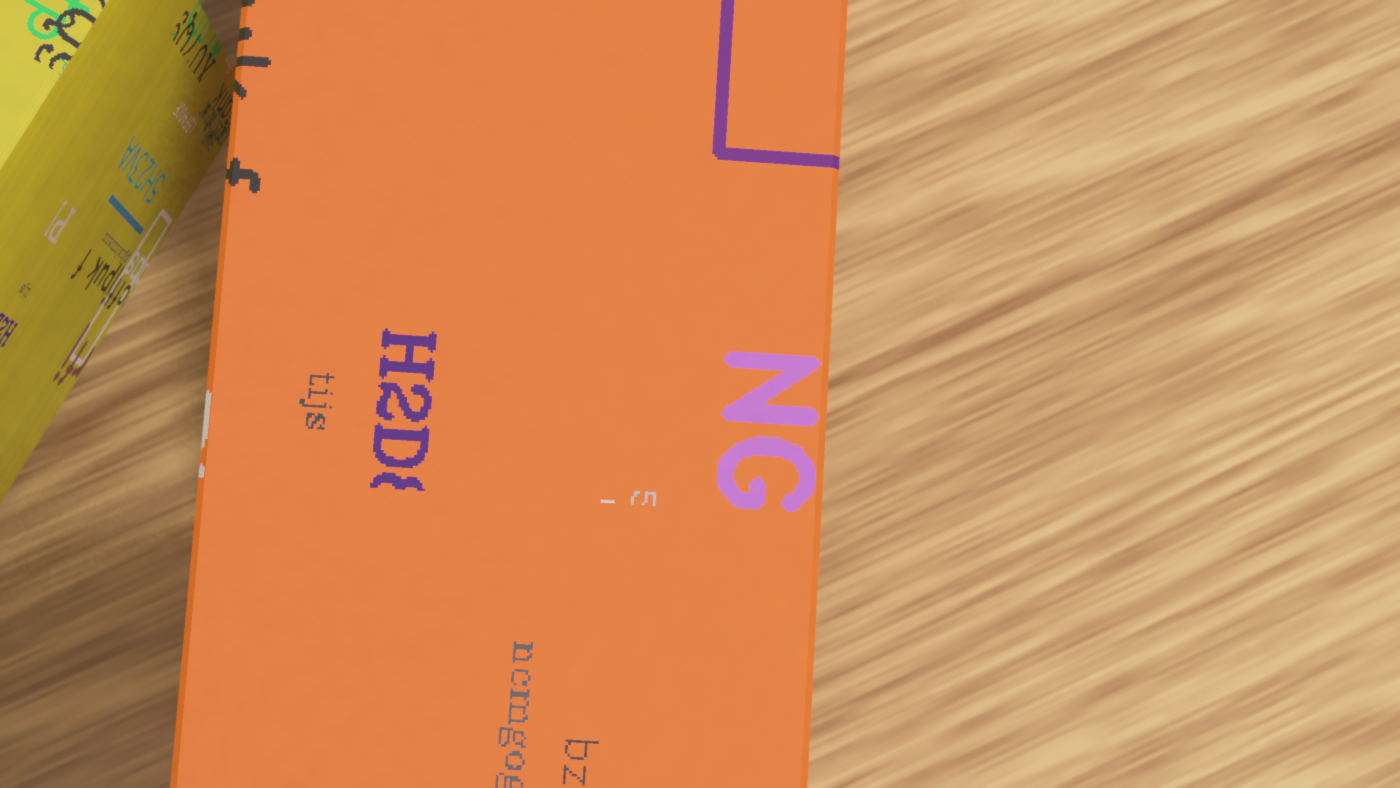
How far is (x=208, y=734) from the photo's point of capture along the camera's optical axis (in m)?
0.237

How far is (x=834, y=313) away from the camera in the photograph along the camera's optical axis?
32.5 cm

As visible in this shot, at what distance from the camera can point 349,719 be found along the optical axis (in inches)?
9.36

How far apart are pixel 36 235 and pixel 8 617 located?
0.068 meters

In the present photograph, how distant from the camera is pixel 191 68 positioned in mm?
291

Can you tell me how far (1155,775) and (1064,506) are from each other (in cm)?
4.0

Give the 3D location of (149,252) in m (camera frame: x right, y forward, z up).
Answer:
(-0.078, 0.317, 0.020)

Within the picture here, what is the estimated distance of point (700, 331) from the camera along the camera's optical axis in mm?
245

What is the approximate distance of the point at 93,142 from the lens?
271mm

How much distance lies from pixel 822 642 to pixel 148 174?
0.370 ft

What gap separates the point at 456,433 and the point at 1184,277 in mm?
131

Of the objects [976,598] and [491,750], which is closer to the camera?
[491,750]

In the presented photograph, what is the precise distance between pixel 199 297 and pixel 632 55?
0.323 feet

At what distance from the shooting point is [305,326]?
0.798 ft

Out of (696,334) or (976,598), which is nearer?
(696,334)

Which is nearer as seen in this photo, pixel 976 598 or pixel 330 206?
pixel 330 206

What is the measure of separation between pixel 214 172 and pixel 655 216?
0.331ft

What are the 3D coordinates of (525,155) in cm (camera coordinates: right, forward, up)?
(-1.9, 24.7, 2.6)

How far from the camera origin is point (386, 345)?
243mm

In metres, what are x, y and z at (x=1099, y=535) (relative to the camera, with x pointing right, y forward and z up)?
(0.057, 0.322, -0.020)

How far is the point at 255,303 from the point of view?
0.243m
